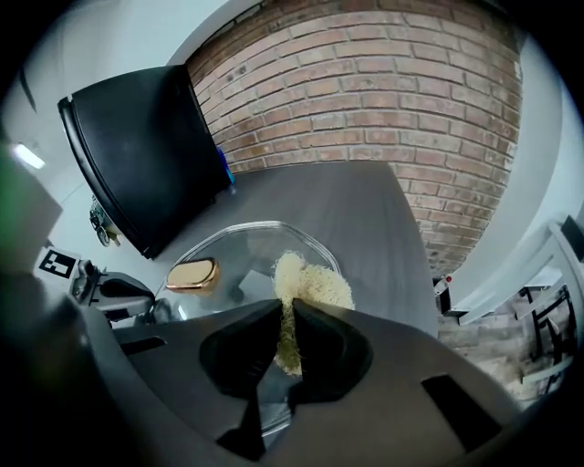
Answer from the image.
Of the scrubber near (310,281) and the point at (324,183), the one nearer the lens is the scrubber near (310,281).
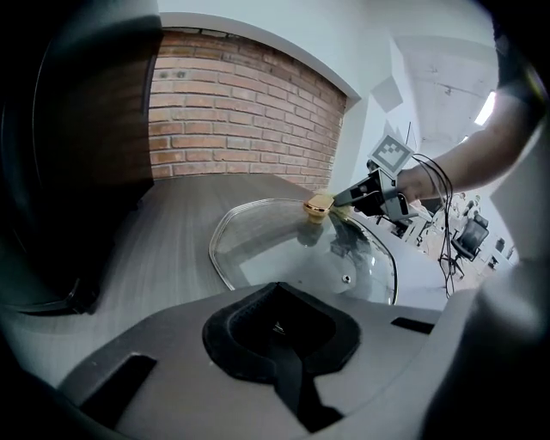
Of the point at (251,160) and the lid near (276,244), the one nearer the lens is the lid near (276,244).
